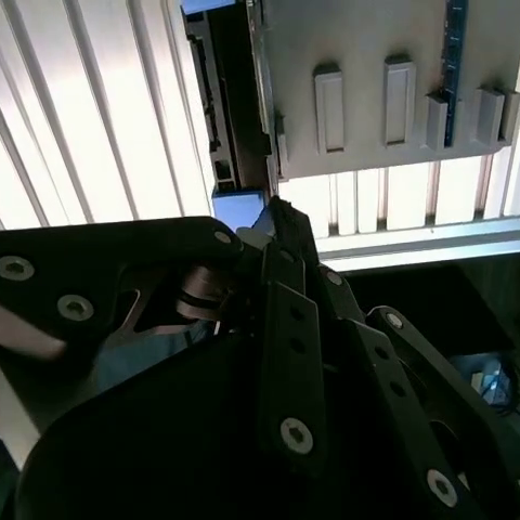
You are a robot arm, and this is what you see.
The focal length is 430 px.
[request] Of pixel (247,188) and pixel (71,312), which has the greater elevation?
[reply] pixel (71,312)
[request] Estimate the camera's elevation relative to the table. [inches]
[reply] 12.3 in
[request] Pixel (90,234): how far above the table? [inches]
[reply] 9.3 in
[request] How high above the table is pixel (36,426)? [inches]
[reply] 10.8 in
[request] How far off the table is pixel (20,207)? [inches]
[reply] 0.0 in
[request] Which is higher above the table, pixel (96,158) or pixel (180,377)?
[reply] pixel (180,377)
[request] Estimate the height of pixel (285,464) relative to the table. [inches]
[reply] 11.0 in
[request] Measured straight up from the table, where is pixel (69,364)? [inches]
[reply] 10.4 in
